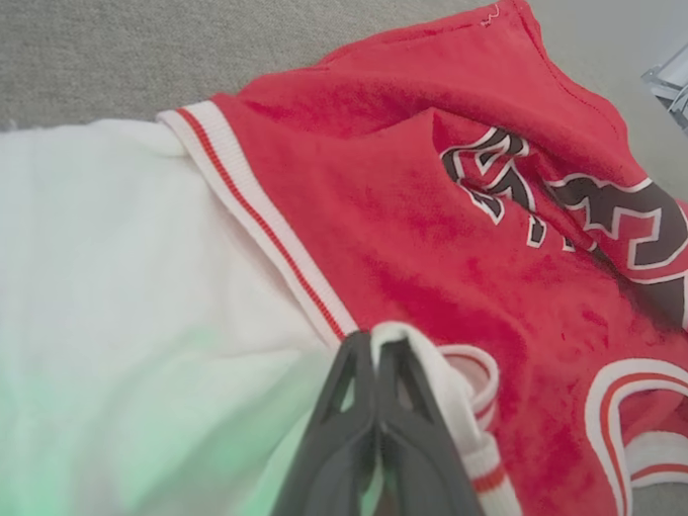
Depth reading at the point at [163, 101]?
Approx. 15.4 centimetres.
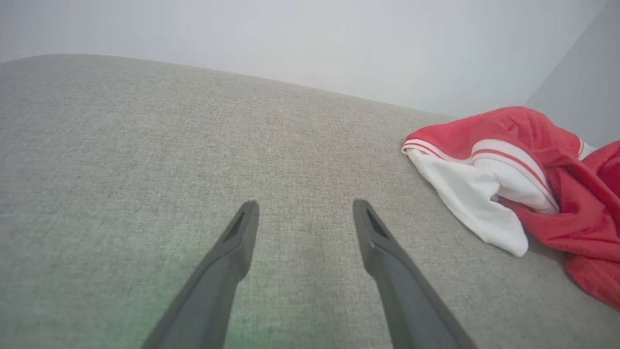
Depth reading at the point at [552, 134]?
Approx. 19.7 centimetres.
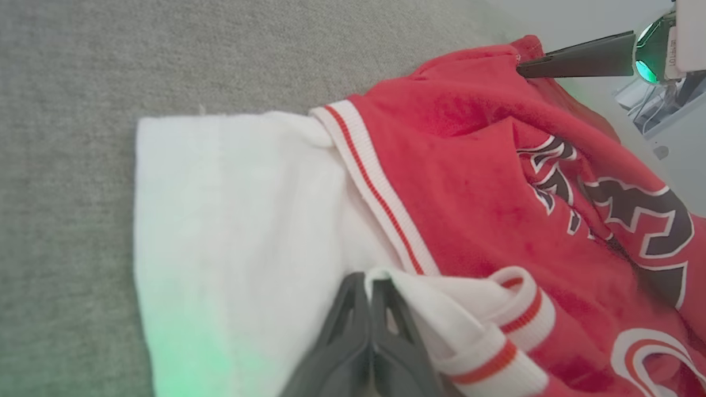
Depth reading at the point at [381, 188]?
Approx. 12.4 centimetres.
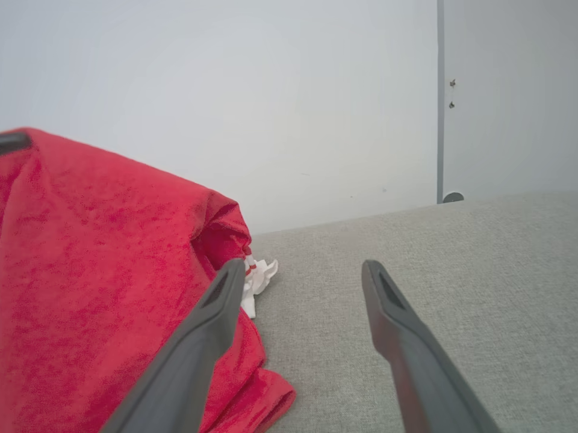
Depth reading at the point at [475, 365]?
Approx. 17.5 centimetres.
